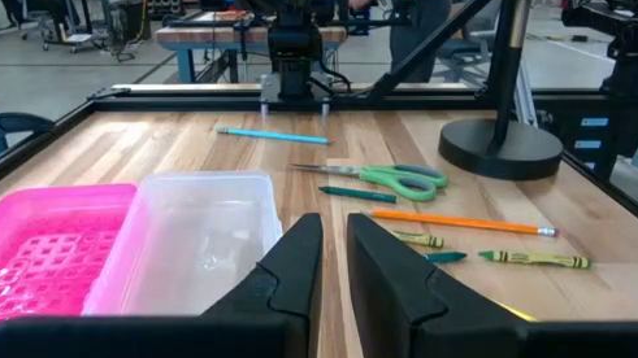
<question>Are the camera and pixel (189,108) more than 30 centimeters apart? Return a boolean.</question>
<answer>True</answer>
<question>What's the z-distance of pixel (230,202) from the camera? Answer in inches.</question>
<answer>~18.1 inches.</answer>
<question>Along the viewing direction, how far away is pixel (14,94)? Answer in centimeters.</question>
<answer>~344.9 centimeters.</answer>
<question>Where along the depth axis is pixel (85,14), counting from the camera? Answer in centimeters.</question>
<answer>~464.2 centimeters.</answer>
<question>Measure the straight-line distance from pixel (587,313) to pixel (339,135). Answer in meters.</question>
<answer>~0.401 meters.</answer>
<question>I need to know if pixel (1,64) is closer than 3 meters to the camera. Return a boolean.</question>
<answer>False</answer>
